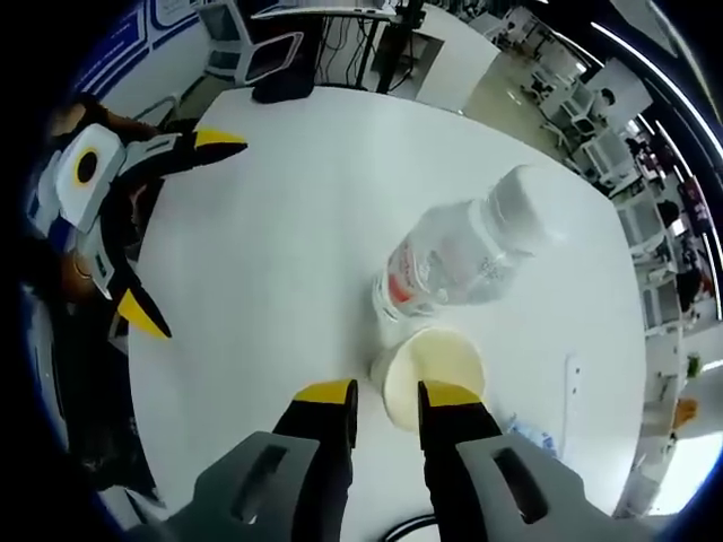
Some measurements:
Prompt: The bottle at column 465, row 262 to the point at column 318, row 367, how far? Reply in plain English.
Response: It's about 0.159 m.

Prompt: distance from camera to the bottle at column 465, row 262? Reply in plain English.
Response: I'd estimate 0.101 m.

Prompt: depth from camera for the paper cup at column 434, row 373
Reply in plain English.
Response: Estimated at 0.141 m.

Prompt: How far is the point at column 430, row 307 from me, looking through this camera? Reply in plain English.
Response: The depth is 0.137 m.

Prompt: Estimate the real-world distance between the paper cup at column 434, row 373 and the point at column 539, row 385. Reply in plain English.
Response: Roughly 0.227 m in a straight line.

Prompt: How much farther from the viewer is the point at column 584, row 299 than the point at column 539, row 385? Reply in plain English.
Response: About 0.080 m further away.

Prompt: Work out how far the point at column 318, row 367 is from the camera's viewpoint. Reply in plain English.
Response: Around 0.195 m.

